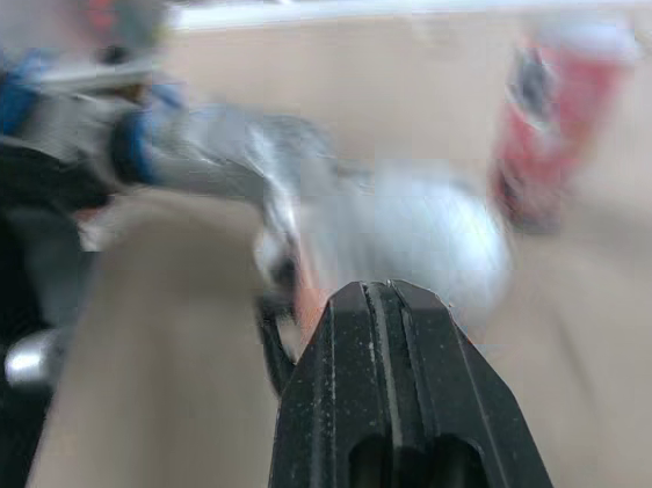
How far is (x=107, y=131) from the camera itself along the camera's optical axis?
0.33 metres

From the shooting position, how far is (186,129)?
0.30m

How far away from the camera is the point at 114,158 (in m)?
0.33

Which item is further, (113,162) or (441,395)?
(113,162)

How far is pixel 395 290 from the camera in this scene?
0.271ft

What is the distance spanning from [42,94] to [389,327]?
384 millimetres

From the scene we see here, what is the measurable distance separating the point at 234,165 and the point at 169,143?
0.06m

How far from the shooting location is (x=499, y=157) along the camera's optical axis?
13.81 inches

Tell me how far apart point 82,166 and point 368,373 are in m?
0.34

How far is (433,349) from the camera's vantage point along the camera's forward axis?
0.216 ft

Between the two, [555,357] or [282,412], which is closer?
[282,412]

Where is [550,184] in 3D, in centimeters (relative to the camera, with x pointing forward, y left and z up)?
(33.1, -16.6, 4.4)

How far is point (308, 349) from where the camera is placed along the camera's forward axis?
0.07 metres

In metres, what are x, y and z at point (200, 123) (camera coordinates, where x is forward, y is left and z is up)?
(0.300, 0.082, 0.079)

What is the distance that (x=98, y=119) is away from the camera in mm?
333

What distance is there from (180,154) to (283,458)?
0.913 feet

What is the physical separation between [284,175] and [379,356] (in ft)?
0.62

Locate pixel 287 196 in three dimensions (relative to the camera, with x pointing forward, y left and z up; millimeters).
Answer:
(225, 19, 24)

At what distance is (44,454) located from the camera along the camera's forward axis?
0.26 m

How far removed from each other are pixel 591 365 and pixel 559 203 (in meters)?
0.13
